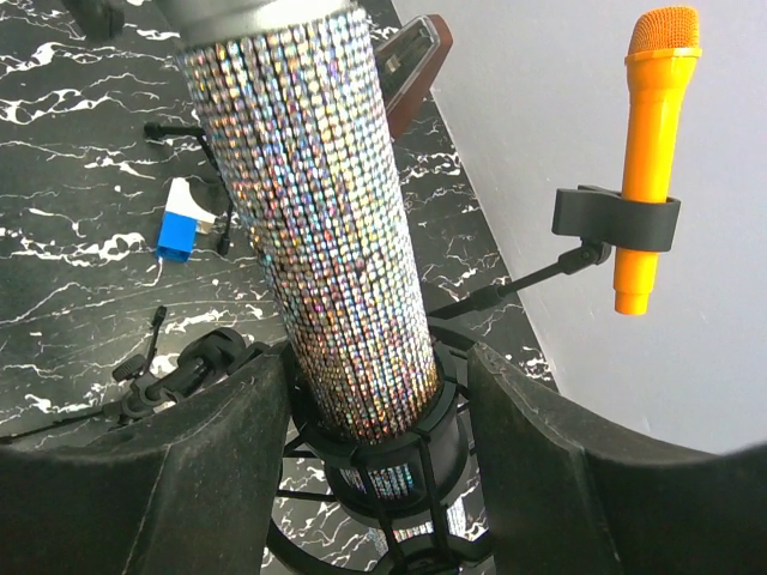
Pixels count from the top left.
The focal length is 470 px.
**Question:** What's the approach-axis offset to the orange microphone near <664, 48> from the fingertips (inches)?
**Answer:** 10.4 inches

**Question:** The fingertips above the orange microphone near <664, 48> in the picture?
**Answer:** no

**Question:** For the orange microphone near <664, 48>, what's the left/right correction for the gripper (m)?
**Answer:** right 0.200 meters

